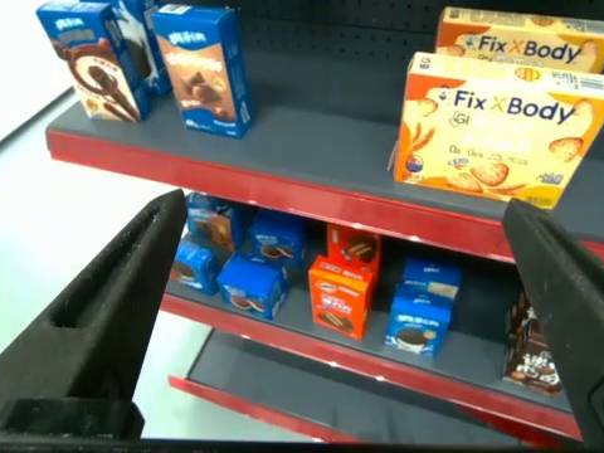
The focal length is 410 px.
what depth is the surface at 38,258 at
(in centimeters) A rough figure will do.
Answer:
It's 171 cm away.
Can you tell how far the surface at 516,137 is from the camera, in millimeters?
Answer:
The depth is 399 mm.
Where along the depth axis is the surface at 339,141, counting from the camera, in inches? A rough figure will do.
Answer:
Somewhere near 22 in.
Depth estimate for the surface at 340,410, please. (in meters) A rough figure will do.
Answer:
Approximately 1.12 m.
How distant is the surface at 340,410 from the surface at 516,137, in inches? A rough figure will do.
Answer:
roughly 37 in
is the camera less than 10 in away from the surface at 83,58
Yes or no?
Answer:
no
